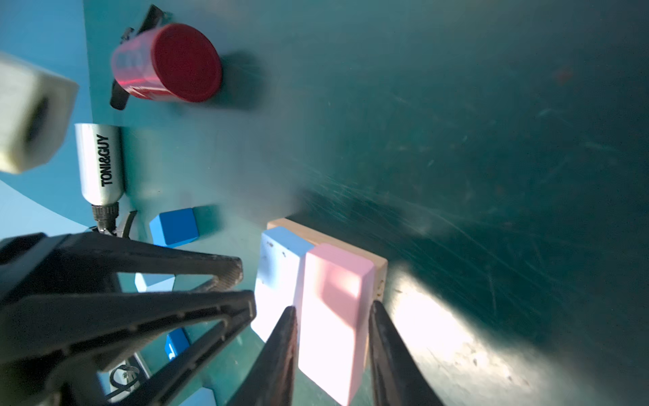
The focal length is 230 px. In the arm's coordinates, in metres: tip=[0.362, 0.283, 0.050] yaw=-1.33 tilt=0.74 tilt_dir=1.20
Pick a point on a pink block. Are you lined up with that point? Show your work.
Pink block: at (339, 274)
Spot straight below the gripper: (331, 310)
Gap right in the picture ~ 0.004 m
Gap up in the picture ~ 0.016 m
Picture right, in the arm's axes = (cos(yaw), sin(yaw)) = (cos(-1.33), sin(-1.33)) = (0.238, -0.971)
Picture up, in the arm's axes = (-sin(yaw), cos(yaw)) = (0.971, 0.238)
Move = gap right * picture right + gap up * picture up = 0.004 * (0.238, -0.971) + 0.016 * (0.971, 0.238) = (0.016, 0.000) m
New position = tip + move = (0.362, 0.283) + (0.016, 0.000) = (0.378, 0.283) m
Length of the move = sqrt(0.016**2 + 0.000**2) = 0.016 m
Lined up (within 0.02 m)? 0.016 < 0.02, so yes
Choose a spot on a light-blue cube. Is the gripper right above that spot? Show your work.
Light-blue cube: at (174, 230)
Spot straight below the gripper: (331, 310)
Gap right in the picture ~ -0.187 m
Gap up in the picture ~ 0.004 m
Picture right, in the arm's axes = (cos(yaw), sin(yaw)) = (cos(-1.33), sin(-1.33)) = (0.238, -0.971)
Picture up, in the arm's axes = (-sin(yaw), cos(yaw)) = (0.971, 0.238)
Move = gap right * picture right + gap up * picture up = -0.187 * (0.238, -0.971) + 0.004 * (0.971, 0.238) = (-0.041, 0.183) m
New position = tip + move = (0.362, 0.283) + (-0.041, 0.183) = (0.321, 0.466) m
Length of the move = sqrt((-0.041)**2 + 0.183**2) = 0.188 m
Lined up (within 0.02 m)? 0.188 >= 0.02, so no
